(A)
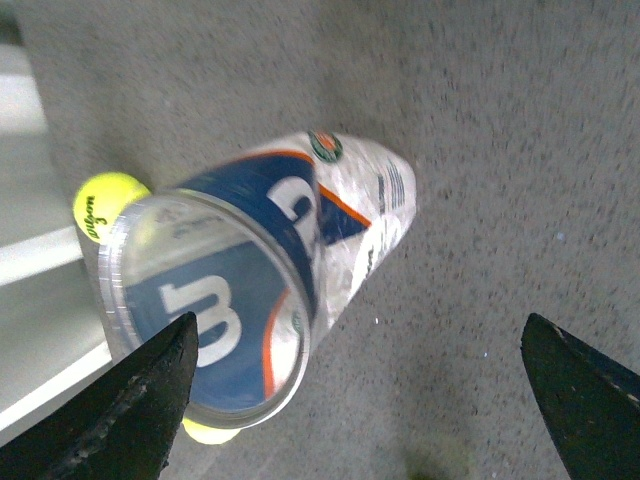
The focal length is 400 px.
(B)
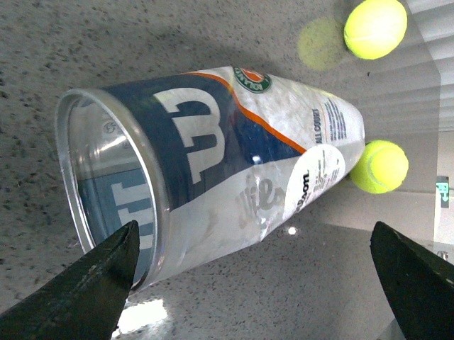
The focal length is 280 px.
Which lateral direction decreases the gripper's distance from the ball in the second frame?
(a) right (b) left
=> (a) right
